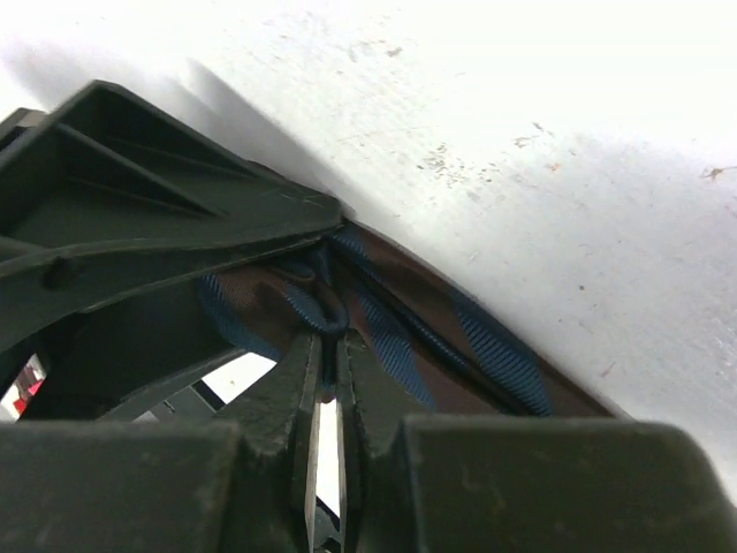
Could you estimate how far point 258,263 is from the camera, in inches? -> Around 5.8 in.
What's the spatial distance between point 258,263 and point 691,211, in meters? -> Around 0.108 m.
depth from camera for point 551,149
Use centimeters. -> Around 11.0 cm.
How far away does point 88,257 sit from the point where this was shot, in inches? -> Around 4.1 in.
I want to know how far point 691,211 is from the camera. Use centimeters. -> Around 10.1 cm.
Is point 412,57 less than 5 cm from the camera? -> No.
